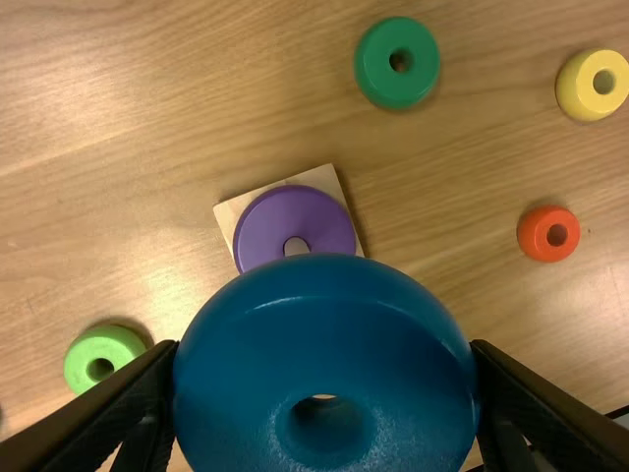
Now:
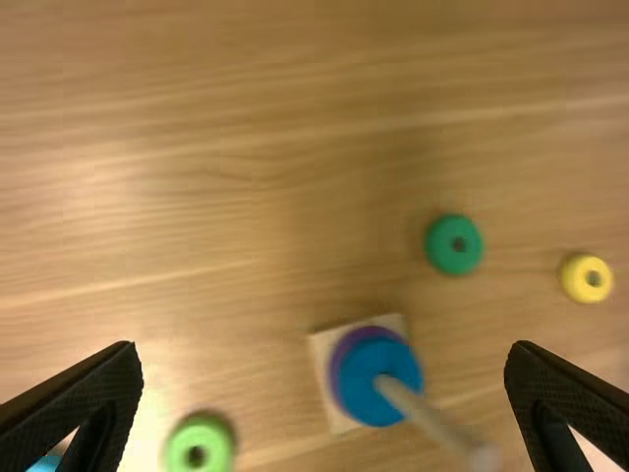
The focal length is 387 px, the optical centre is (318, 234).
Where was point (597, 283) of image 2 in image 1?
[609, 88]
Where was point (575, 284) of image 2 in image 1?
[577, 96]
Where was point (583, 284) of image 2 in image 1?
[589, 94]
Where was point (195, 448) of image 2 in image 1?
[102, 361]
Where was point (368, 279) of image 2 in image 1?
[281, 131]
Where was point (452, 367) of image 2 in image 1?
[407, 228]
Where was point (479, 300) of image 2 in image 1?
[439, 138]
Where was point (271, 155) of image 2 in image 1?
out of view
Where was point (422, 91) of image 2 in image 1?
out of view
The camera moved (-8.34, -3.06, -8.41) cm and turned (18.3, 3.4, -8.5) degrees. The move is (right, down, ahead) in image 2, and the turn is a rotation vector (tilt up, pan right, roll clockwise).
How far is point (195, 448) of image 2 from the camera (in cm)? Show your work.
In image 1: (102, 361)
Lens distortion: small
With the camera's turn undone = (102, 361) rotated by (-18.3, -3.4, 8.5) degrees = (0, 483)
Shift in x = 0 - 195 = -195 px
Pixels from centre = 0 - 318 = -318 px
Depth = (focal length * move right - pixels from centre * move ahead) / shift = (387 * (-8.34) - (-318) * (-8.41)) / (-195) = (-3227.58 - 2674.38) / (-195) = -5901.96 / (-195) = 30.3 cm
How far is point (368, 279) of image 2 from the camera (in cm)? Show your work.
In image 1: (281, 131)
Lens distortion: small
With the camera's turn undone = (281, 131) rotated by (-18.3, -3.4, 8.5) degrees = (265, 250)
Shift in x = 265 - 368 = -103 px
Pixels from centre = 265 - 318 = -53 px
Depth = (focal length * move right - pixels from centre * move ahead) / shift = (387 * (-8.34) - (-53) * (-8.41)) / (-103) = (-3227.58 - 445.73) / (-103) = -3673.31 / (-103) = 35.7 cm
